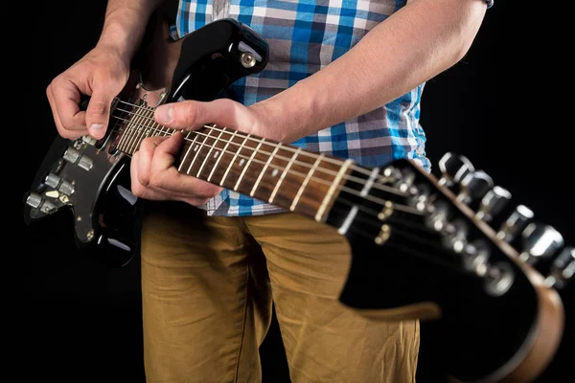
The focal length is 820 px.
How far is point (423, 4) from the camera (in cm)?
65.4
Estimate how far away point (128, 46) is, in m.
0.889
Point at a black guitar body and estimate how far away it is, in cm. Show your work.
Location: (104, 165)
Edge pixels: (30, 222), (231, 19)
Size in the image = √((231 - 30)² + (222 - 19)²) = 286 px
True size ≈ 29.9 cm
Depth = focal length × true size / size in the image = 820 × 29.9 / 286 = 85.7 cm
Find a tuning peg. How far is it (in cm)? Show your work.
Location: (540, 242)
Edge pixels: (519, 256), (558, 232)
Size in the image = √((558 - 519)² + (256 - 232)²) = 46 px
True size ≈ 2.4 cm
Depth = focal length × true size / size in the image = 820 × 2.4 / 46 = 42.8 cm
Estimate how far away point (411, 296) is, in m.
0.462
